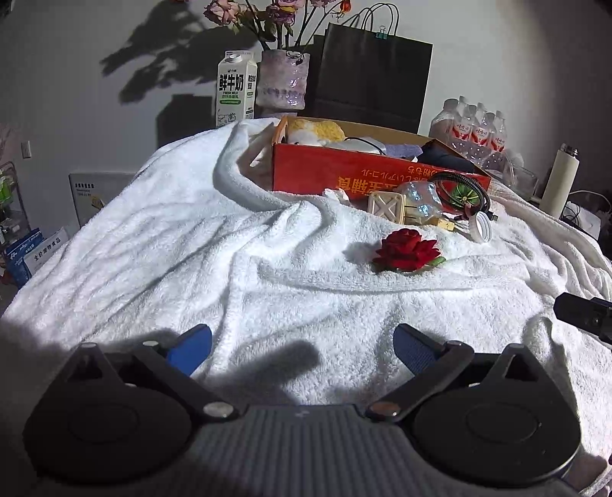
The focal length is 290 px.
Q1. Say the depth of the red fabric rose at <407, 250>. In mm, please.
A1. Around 242 mm.

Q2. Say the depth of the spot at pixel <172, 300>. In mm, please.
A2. Around 182 mm.

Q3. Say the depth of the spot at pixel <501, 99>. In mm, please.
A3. Around 585 mm.

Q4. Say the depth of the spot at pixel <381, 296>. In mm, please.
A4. Around 227 mm.

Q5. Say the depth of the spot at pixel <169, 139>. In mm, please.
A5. Around 782 mm.

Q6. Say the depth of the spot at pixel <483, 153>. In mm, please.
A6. Around 652 mm.

